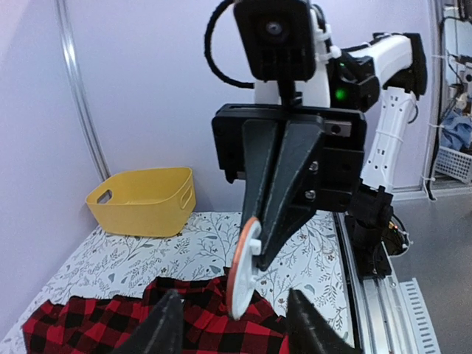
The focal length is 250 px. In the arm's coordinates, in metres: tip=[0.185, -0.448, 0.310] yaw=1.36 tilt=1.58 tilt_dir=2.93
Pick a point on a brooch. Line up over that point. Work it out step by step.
Brooch: pixel (243, 269)
Spot straight below the gripper: (234, 300)
Gap right in the image ~ 0.005 m
Gap up in the image ~ 0.003 m
Image right, in the arm's axes = (cos(yaw), sin(yaw)) = (cos(1.36), sin(1.36)) = (0.209, 0.978)
Image up, in the arm's axes = (-sin(yaw), cos(yaw)) = (-0.978, 0.209)
Move = gap right * image right + gap up * image up = 0.005 * (0.209, 0.978) + 0.003 * (-0.978, 0.209) = (-0.002, 0.006) m
Target = tip + move = (0.185, -0.448) + (-0.002, 0.006) = (0.183, -0.442) m
Distance to move = sqrt((-0.002)**2 + 0.006**2) = 0.006 m
Lined up already (within 0.02 m)? 0.006 < 0.02, so yes
